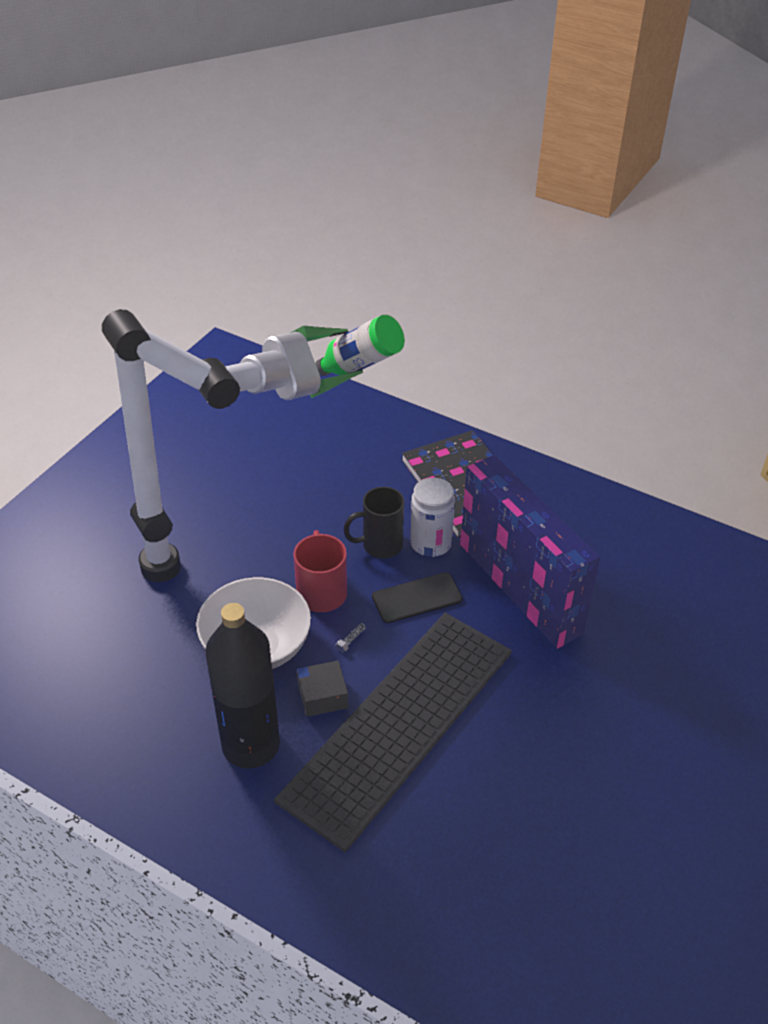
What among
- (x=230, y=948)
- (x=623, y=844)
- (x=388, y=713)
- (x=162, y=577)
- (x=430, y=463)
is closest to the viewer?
(x=230, y=948)

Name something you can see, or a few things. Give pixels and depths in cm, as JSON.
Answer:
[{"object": "box", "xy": [322, 688], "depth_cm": 172.0}, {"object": "bolt", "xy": [349, 638], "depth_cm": 182.1}]

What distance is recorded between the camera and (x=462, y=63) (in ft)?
15.69

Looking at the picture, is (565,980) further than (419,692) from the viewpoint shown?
No

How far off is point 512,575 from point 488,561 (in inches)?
2.71

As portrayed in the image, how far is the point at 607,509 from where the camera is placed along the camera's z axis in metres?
2.05

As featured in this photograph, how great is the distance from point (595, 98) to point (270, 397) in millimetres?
2010

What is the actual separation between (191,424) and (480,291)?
1647 millimetres

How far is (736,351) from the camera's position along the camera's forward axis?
3395mm

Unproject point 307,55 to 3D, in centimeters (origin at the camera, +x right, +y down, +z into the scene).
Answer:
(-32.8, -195.6, 482.4)

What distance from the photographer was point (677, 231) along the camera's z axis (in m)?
3.87

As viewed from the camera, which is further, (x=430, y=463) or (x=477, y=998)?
(x=430, y=463)

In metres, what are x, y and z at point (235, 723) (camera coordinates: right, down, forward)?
(-0.209, 0.298, 1.585)

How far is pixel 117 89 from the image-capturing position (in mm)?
4584

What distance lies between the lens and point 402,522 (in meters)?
1.93

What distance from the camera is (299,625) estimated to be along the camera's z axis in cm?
182.4

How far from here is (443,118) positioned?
443.1 cm

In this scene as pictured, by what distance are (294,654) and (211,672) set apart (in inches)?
9.99
